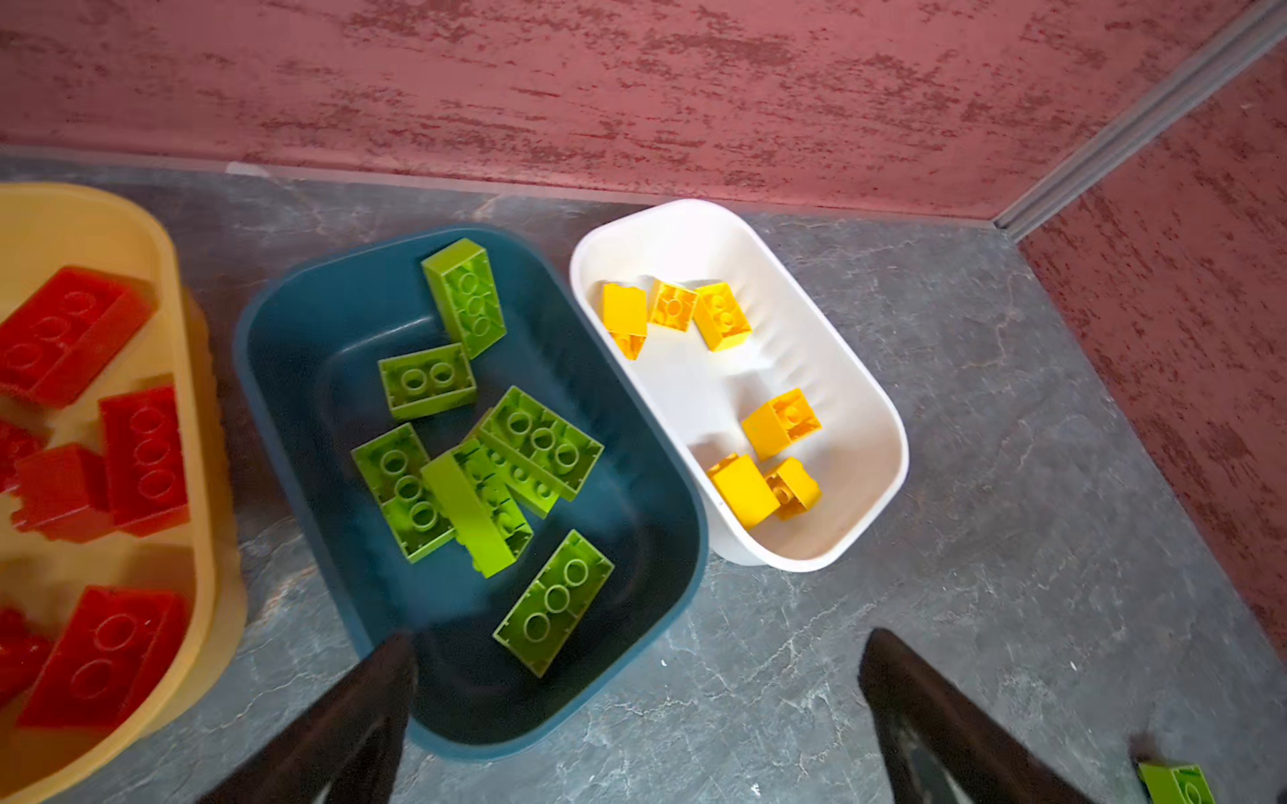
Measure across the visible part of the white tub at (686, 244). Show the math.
True size ≈ 24.8 cm
Opposite edges: (656, 207), (843, 551)
Size in the image = √((843 - 656)² + (551 - 207)²) = 392 px
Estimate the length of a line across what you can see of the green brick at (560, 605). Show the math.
True size ≈ 3.2 cm
Opposite edges: (531, 584), (579, 620)
Size in the image = √((579 - 531)² + (620 - 584)²) = 60 px
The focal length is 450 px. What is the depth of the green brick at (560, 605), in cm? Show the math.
Depth = focal length × true size / size in the image = 450 × 3.2 / 60 = 24.0 cm
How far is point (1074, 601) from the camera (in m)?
0.38
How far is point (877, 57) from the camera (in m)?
0.39
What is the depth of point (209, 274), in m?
0.28
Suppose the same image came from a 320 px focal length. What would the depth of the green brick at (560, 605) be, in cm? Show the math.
Depth = focal length × true size / size in the image = 320 × 3.2 / 60 = 17.1 cm
